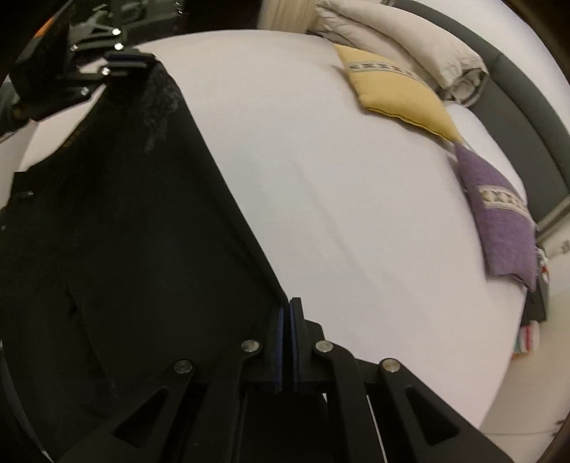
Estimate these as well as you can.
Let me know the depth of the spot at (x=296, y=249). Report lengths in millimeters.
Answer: It's 254 millimeters away.
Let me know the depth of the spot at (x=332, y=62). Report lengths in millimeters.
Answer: It's 598 millimeters away.
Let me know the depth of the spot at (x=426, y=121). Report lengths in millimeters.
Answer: It's 420 millimeters away.
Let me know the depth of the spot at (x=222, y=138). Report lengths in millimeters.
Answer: It's 303 millimeters away.
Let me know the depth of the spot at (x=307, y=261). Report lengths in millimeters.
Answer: It's 250 millimeters away.
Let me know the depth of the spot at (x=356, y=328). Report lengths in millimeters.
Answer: It's 230 millimeters away.
